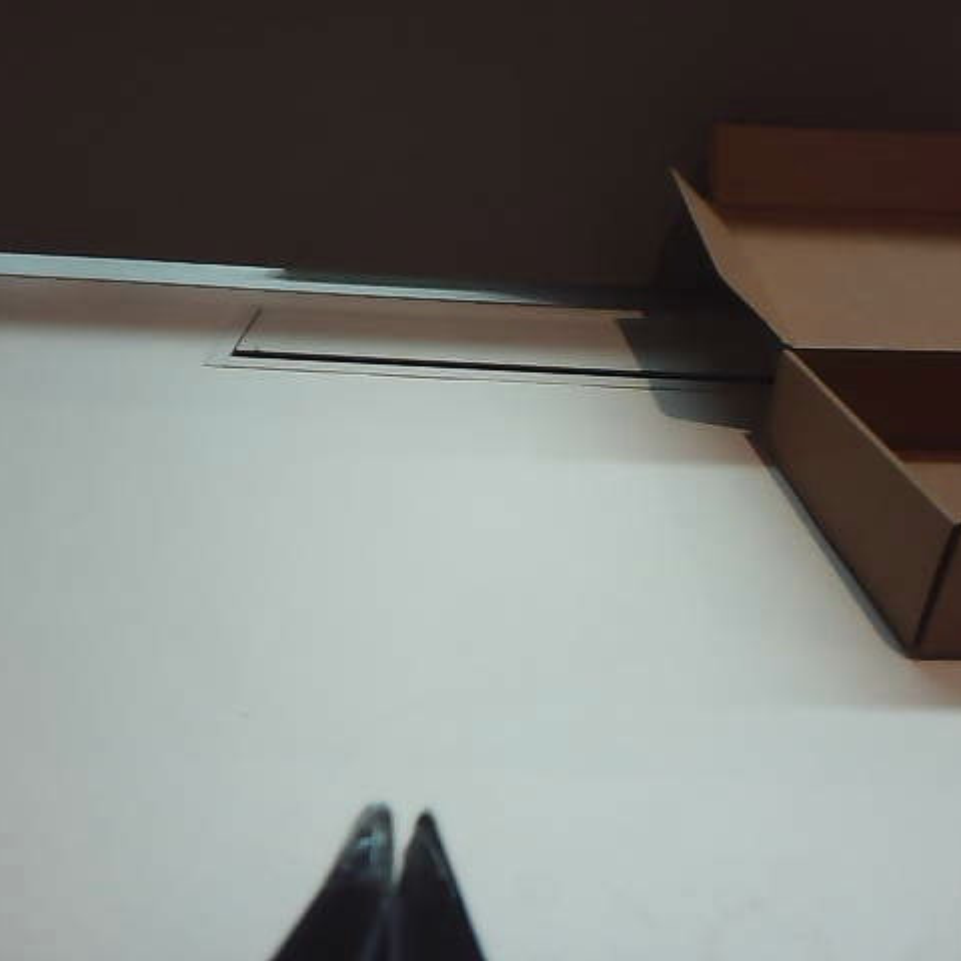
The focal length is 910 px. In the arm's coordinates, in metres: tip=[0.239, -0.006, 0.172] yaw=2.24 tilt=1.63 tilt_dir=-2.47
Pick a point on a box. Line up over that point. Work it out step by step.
Box: pixel (955, 541)
Spot straight below the gripper: below the image
Error right in the image ≈ 0.183 m
Error up in the image ≈ 0.229 m
Image right, in the arm's axes = (cos(yaw), sin(yaw)) = (cos(2.24), sin(2.24)) = (-0.620, 0.784)
Image up, in the arm's axes = (-sin(yaw), cos(yaw)) = (-0.784, -0.620)
Move = error right × image right + error up × image up = 0.183 × (-0.620, 0.784) + 0.229 × (-0.784, -0.620) = (-0.293, 0.001) m
Goal = tip + move = (0.239, -0.006) + (-0.293, 0.001) = (-0.054, -0.005) m
Distance to move = √((-0.293)² + 0.001²) = 0.293 m
Lined up before moving (within 0.02 m)? 0.293 ≥ 0.02, so no
